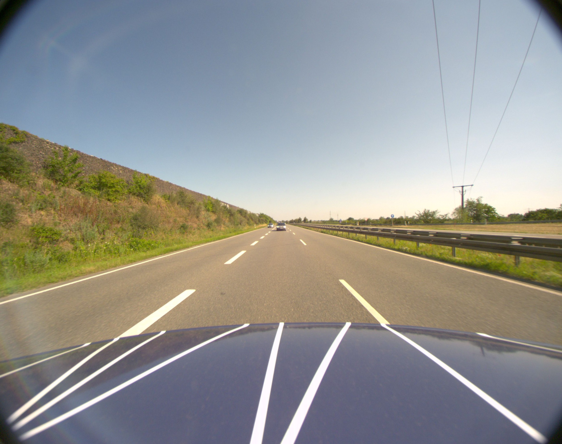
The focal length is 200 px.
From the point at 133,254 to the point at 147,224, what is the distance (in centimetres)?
412

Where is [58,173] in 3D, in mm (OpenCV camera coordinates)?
(-13886, -3113, 12238)

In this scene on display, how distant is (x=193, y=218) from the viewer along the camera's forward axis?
25615 mm

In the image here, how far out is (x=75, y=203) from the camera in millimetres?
11708

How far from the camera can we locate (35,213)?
9.60 meters

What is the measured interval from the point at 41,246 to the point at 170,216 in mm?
13139

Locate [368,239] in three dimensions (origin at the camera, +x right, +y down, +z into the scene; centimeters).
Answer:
(679, 118, 1545)

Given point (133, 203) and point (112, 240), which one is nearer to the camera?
point (112, 240)

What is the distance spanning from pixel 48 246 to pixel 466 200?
253 ft

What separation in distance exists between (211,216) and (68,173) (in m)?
20.0

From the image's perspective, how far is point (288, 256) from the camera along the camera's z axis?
370 inches

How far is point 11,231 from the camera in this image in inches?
328

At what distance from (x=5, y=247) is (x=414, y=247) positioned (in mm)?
17918

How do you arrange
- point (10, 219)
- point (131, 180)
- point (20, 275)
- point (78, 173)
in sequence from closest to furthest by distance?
point (20, 275) < point (10, 219) < point (78, 173) < point (131, 180)

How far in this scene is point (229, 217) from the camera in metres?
43.1

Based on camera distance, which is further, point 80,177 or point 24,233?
point 80,177

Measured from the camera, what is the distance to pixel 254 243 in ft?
52.6

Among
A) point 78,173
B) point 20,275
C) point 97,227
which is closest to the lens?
point 20,275

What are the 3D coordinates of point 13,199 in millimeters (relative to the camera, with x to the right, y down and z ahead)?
(-12859, -1187, 9440)

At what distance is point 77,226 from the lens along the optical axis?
1084cm

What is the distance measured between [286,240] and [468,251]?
12.4m

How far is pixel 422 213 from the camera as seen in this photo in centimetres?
5550

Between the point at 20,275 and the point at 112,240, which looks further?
the point at 112,240
